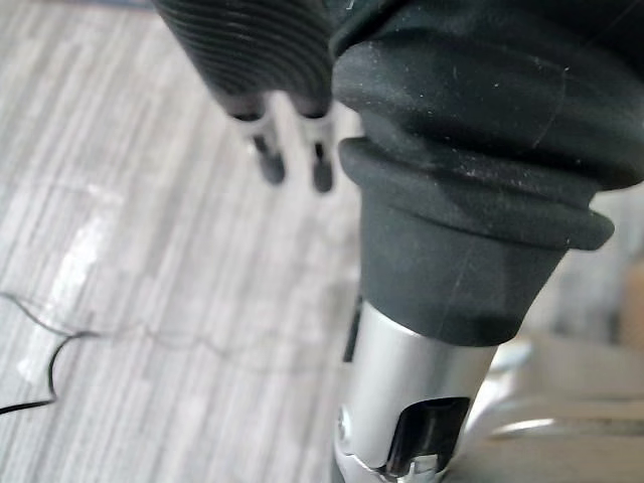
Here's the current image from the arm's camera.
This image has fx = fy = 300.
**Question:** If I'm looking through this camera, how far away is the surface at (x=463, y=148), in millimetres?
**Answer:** Roughly 68 millimetres from the viewpoint.

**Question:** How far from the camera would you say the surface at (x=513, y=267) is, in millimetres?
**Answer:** The depth is 98 millimetres.

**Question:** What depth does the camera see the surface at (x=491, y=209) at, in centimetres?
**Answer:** Looks like 7.1 centimetres.

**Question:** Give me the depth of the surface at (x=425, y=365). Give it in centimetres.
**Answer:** Its depth is about 12.2 centimetres.

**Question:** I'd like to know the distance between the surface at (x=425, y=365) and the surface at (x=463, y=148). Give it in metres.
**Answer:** Roughly 0.087 metres in a straight line.

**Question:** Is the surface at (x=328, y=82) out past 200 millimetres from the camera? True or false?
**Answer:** False

